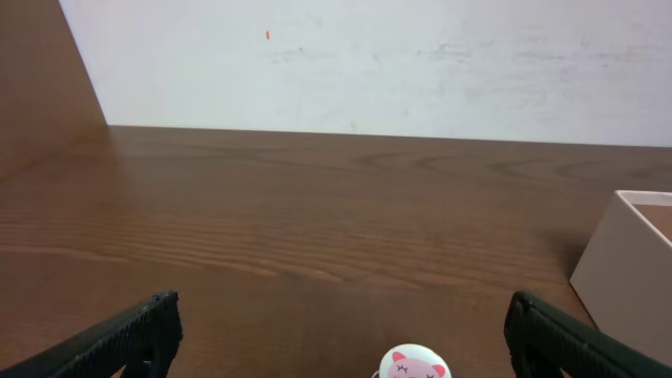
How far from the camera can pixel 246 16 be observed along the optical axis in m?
0.530

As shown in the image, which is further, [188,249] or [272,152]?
[272,152]

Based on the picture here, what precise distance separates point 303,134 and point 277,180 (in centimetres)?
16.1

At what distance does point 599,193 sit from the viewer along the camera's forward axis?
1.465 ft

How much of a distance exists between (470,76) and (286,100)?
1.003 ft

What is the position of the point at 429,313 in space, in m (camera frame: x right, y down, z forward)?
(0.078, 0.106, 0.291)

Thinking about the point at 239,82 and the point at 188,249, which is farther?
the point at 239,82

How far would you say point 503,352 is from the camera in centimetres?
26.1

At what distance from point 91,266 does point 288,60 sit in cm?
39.8

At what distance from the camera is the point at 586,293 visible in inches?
11.54

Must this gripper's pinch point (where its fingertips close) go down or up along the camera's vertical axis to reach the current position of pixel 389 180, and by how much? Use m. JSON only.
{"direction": "up", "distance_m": 0.047}

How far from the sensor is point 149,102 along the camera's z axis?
633mm

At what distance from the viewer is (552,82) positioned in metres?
0.520

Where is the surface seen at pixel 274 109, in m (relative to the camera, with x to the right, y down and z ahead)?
(-0.114, -0.142, 0.607)

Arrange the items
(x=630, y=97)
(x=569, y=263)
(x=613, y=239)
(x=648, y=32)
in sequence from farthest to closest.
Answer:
1. (x=630, y=97)
2. (x=648, y=32)
3. (x=569, y=263)
4. (x=613, y=239)

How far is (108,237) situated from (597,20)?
0.691 m

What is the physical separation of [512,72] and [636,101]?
194 mm

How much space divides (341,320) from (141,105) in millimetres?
582

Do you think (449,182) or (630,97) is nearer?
(449,182)

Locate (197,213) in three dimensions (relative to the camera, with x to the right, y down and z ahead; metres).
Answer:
(-0.173, 0.030, 0.418)

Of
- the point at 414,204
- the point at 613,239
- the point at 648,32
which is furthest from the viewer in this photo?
the point at 648,32

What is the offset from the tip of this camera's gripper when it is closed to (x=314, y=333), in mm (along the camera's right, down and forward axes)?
(-19, 83, 180)

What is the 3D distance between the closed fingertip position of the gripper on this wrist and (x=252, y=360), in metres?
0.198

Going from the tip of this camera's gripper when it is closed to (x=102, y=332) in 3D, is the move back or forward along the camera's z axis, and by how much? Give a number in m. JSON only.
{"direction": "back", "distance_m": 0.026}

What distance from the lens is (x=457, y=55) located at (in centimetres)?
51.8

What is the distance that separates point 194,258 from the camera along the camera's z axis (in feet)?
1.146

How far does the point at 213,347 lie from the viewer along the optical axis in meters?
0.265
